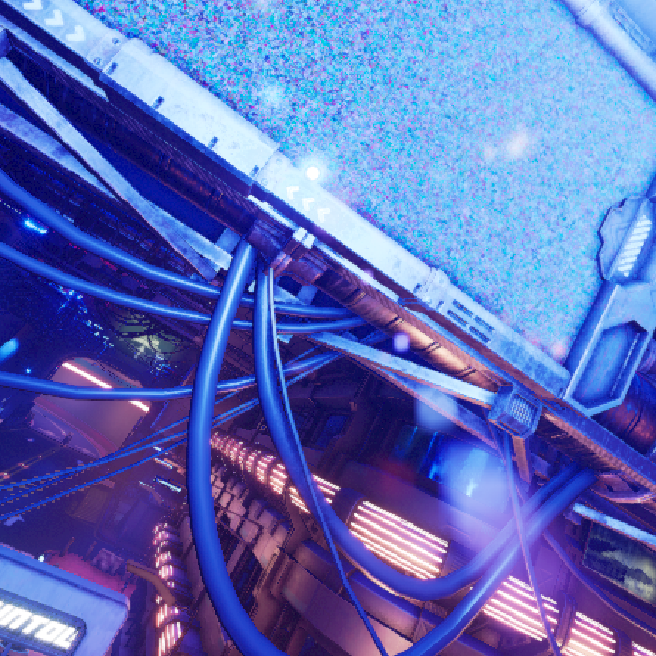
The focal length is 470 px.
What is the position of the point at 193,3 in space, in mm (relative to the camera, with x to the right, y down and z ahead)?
(-806, -1987, 2903)

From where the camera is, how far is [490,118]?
341cm

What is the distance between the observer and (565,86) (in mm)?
3579

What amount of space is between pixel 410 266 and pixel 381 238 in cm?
27

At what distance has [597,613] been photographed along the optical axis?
922 cm

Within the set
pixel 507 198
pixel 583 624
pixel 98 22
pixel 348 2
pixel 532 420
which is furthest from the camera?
pixel 583 624

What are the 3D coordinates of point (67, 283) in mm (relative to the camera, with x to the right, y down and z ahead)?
(-2317, -413, 4544)

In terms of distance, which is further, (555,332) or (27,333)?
(27,333)

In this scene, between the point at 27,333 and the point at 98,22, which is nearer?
the point at 98,22

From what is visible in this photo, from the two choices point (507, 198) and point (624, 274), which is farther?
point (624, 274)

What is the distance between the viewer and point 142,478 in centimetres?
6249

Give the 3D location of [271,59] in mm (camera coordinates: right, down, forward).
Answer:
(-349, -1733, 3019)

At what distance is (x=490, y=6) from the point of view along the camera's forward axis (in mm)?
3402

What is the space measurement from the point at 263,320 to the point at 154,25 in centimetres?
258

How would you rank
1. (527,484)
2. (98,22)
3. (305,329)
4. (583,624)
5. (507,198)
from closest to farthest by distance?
(98,22), (507,198), (305,329), (527,484), (583,624)

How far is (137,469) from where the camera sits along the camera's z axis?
205 ft

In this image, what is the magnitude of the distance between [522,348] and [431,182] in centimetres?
139

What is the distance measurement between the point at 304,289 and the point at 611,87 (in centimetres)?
373

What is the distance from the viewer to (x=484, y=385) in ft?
16.4

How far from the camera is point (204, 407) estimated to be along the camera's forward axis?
426cm

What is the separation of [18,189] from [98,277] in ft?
104

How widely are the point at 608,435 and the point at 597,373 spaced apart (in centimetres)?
132

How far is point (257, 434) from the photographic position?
68.9 ft
